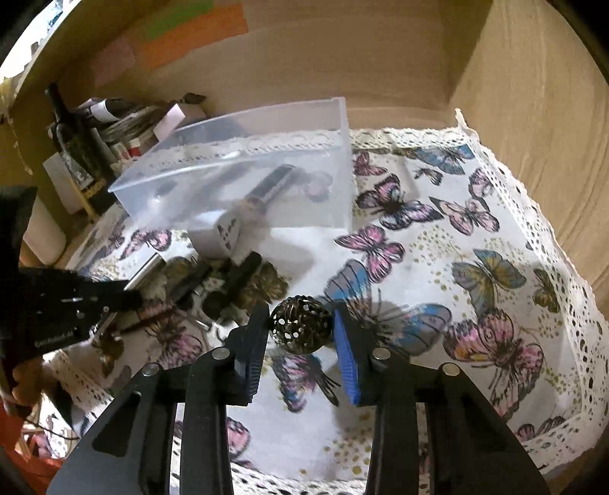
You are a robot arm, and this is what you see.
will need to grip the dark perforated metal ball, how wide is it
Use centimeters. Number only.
2.9
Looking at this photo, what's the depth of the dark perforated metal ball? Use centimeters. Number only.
10.3
